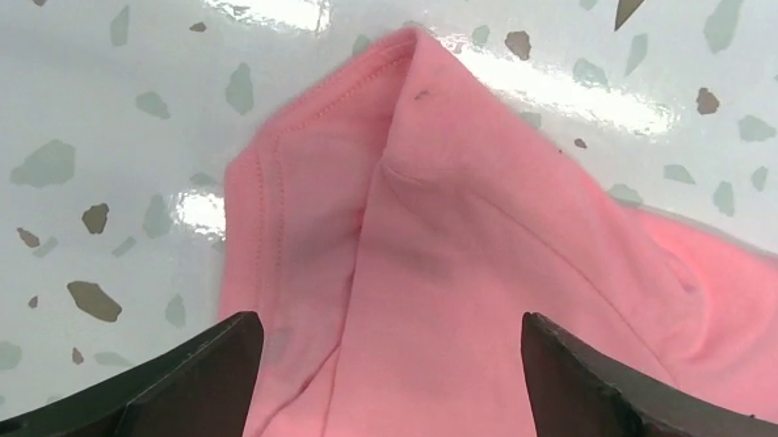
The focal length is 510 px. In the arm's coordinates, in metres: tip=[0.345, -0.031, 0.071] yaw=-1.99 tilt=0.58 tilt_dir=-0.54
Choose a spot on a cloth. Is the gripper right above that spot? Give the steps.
Cloth: at (404, 217)
Where the gripper would land: (384, 266)
Gap right in the image ≈ 0.007 m
Gap up in the image ≈ 0.021 m
Image right, in the arm's axes = (cos(yaw), sin(yaw)) = (cos(-1.99), sin(-1.99)) = (-0.407, -0.913)
Image up, in the arm's axes = (-sin(yaw), cos(yaw)) = (0.913, -0.407)
Move = gap right × image right + gap up × image up = 0.007 × (-0.407, -0.913) + 0.021 × (0.913, -0.407) = (0.016, -0.015) m
New position = tip + move = (0.345, -0.031) + (0.016, -0.015) = (0.361, -0.046) m
Length of the move = √(0.016² + (-0.015)²) = 0.022 m
Lined up (within 0.02 m)? 0.022 ≥ 0.02, so no
